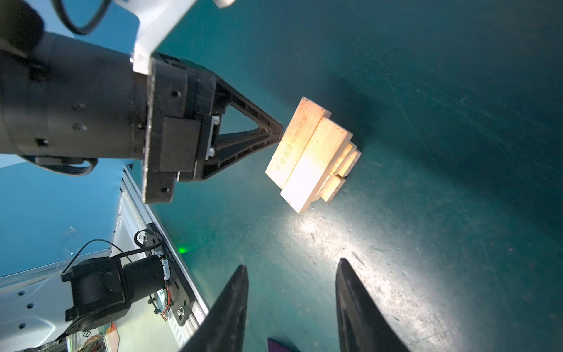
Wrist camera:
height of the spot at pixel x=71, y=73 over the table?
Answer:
Its height is 17 cm.
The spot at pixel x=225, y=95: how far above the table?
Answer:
It's 11 cm up.
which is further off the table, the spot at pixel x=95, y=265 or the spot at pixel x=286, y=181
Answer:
It's the spot at pixel x=95, y=265.
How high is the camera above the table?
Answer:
It's 19 cm up.
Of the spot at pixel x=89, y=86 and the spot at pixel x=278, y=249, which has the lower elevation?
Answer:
The spot at pixel x=278, y=249 is lower.
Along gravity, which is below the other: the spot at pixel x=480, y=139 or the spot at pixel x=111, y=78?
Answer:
The spot at pixel x=480, y=139 is lower.
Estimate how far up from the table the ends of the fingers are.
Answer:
The drop is 11 cm.
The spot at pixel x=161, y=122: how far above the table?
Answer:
It's 15 cm up.
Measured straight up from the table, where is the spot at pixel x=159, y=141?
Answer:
Its height is 15 cm.
